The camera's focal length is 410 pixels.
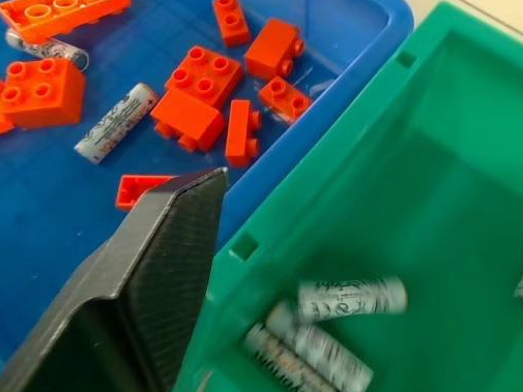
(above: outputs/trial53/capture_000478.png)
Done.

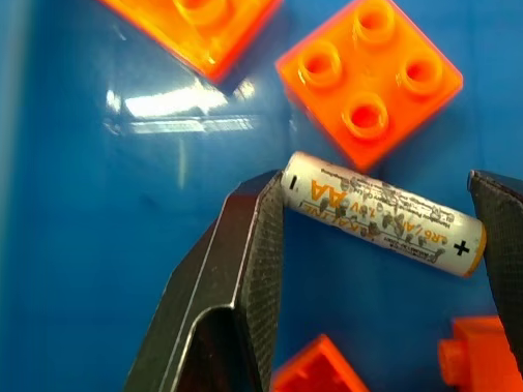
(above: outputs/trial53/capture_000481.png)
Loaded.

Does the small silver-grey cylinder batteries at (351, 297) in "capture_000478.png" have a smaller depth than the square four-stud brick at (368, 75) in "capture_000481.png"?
no
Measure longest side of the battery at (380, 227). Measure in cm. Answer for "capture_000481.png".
roughly 5.0 cm
